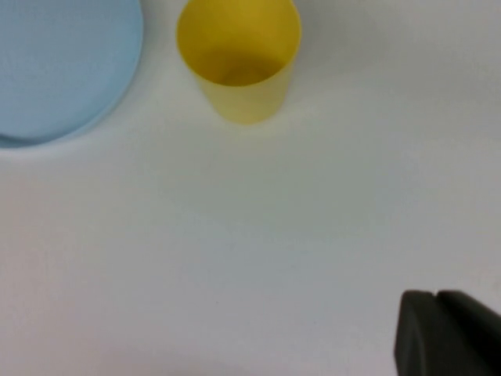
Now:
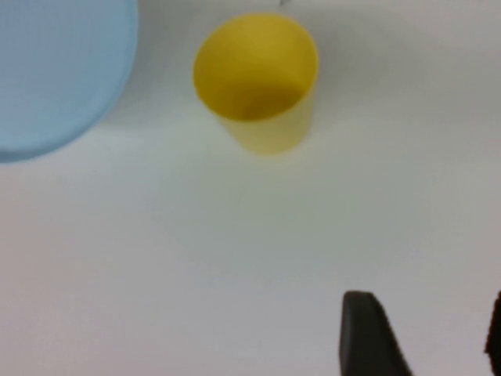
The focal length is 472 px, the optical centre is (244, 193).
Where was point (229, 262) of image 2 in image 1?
[194, 223]
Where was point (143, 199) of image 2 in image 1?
[113, 154]
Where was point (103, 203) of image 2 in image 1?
[72, 154]
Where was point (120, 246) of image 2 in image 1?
[86, 198]
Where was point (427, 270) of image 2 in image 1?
[380, 247]
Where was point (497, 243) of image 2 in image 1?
[447, 227]
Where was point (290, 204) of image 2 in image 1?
[259, 173]
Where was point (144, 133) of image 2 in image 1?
[120, 88]
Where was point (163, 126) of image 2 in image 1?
[139, 83]
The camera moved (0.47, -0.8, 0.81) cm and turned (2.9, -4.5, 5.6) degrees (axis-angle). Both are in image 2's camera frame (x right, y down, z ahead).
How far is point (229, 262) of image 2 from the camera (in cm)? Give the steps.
Match in image 1: (194, 223)
Lens distortion: small
Without the rotation = (194, 223) rotated by (-2.9, 4.5, -5.6) degrees = (235, 250)
Disparity in y = 250 − 262 = -12 px
Pixels from centre = 250 − 193 = 57 px
Depth = (focal length × move down − pixels from centre × move ahead) ÷ disparity = (472 × (-0.8) − 57 × 0.81) ÷ (-12) = (-377.6 − 46.17) ÷ (-12) = -423.77 ÷ (-12) = 35.3 cm
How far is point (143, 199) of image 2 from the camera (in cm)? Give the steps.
Match in image 1: (113, 154)
Lens distortion: small
Without the rotation = (113, 154) rotated by (-2.9, 4.5, -5.6) degrees = (150, 189)
Disparity in y = 189 − 199 = -10 px
Pixels from centre = 189 − 193 = -4 px
Depth = (focal length × move down − pixels from centre × move ahead) ÷ disparity = (472 × (-0.8) − (-4) × 0.81) ÷ (-10) = (-377.6 − (-3.24)) ÷ (-10) = -374.36 ÷ (-10) = 37.4 cm
